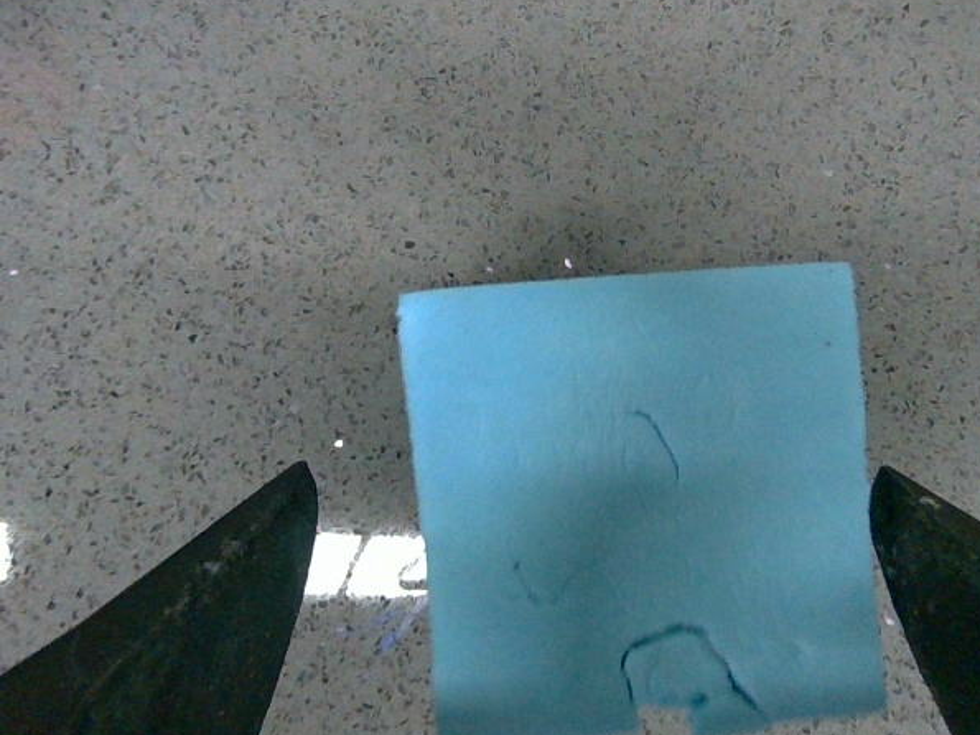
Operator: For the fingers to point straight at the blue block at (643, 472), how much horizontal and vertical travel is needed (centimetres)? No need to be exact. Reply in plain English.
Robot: Pointing the fingers straight at the blue block at (643, 472) calls for a shift of 1 cm right and 2 cm up.
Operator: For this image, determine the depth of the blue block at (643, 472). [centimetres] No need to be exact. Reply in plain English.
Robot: From where the picture was taken, the blue block at (643, 472) is about 8 cm away.
